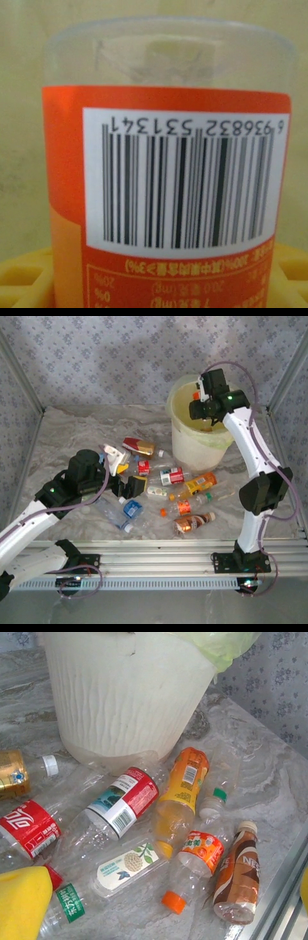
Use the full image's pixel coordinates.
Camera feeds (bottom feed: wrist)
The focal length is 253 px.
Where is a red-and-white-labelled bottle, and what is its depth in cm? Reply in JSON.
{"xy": [124, 800], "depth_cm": 34.1}
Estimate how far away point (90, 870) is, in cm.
29.6
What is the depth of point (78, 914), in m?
0.28
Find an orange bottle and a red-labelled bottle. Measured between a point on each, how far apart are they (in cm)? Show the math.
Orange bottle: at (182, 785), depth ≈ 39.8 cm
Red-labelled bottle: at (27, 828), depth ≈ 29.2 cm
Offset in the image plane ≈ 19.1 cm
Depth offset = 39.8 − 29.2 = 10.6 cm
Total distance = √(offset in the image plane² + depth offset²) = √(19.1² + 10.6²) = 21.8 cm
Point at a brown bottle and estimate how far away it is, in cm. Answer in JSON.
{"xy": [236, 872], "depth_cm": 34.8}
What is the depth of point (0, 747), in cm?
40.7
